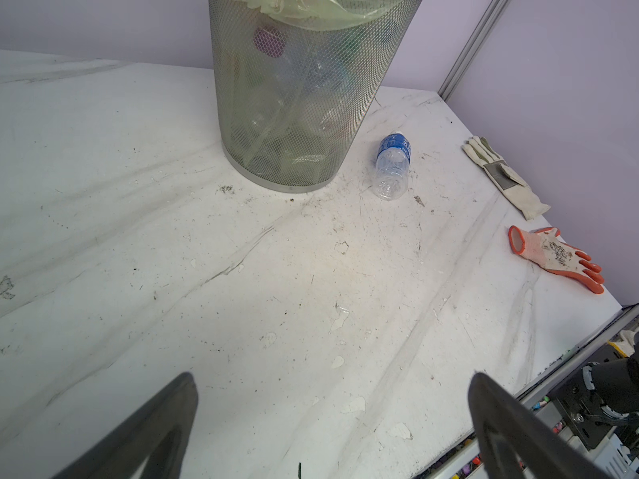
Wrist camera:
What's the distance to the point at (145, 383) from the camera position? In centimeters, please. Roughly is fine. Say it as you would aloud.
twenty-seven centimetres
What's the distance to the point at (243, 290) from the camera position? In centimeters, please. Roughly is fine. Say it as you would aloud.
thirty-four centimetres
What's the distance to the point at (98, 201) from the camera position? In centimeters, please. Roughly is fine. Say it as you would aloud.
thirty-five centimetres
